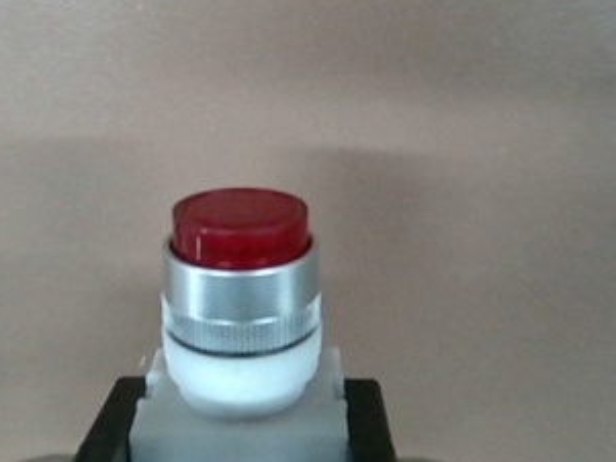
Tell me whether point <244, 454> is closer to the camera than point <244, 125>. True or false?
True.
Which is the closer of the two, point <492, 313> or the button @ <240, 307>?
The button @ <240, 307>.
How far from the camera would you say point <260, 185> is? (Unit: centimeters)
Approximately 20.5 cm.
